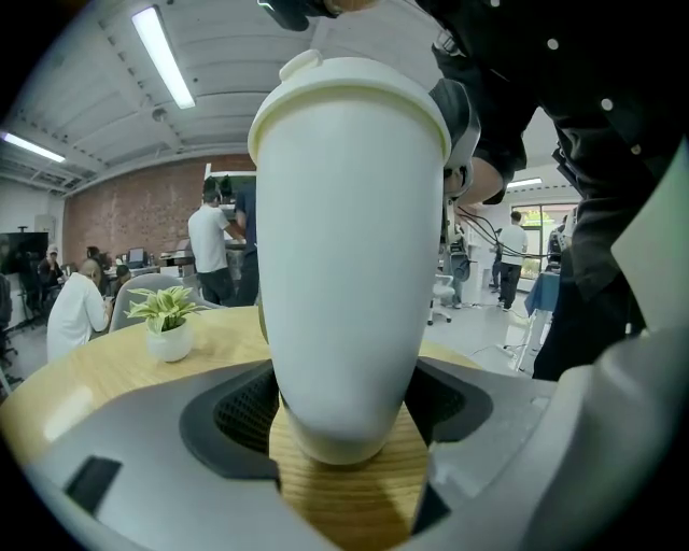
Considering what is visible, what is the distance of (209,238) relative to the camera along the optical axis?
1310 millimetres

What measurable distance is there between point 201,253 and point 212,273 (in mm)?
231

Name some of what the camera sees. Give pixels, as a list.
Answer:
- plant [167,324]

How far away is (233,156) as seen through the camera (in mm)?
2021

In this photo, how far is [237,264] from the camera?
5.695ft

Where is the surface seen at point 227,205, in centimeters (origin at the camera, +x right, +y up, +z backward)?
(-139.9, 85.0, -162.6)

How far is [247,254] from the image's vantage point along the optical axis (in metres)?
1.219

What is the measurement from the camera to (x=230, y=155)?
2.001 m

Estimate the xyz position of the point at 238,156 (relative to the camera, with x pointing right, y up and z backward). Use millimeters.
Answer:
(-1743, 1967, -2053)

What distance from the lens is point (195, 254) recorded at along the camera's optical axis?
1.325m

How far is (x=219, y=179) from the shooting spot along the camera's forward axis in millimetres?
1540

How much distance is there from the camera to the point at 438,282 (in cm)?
226.7

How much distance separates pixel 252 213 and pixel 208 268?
2.506 ft
